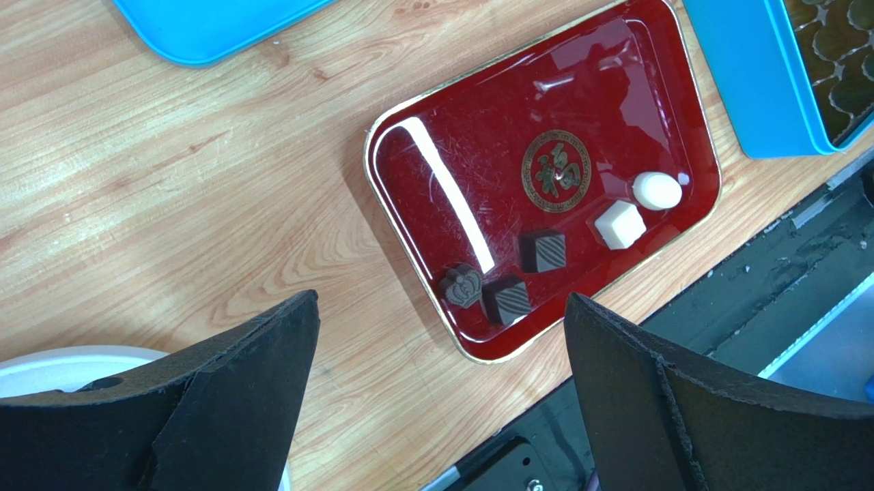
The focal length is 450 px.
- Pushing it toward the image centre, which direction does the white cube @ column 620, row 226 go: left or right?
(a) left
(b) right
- a
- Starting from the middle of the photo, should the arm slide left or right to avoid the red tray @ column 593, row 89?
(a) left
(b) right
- a
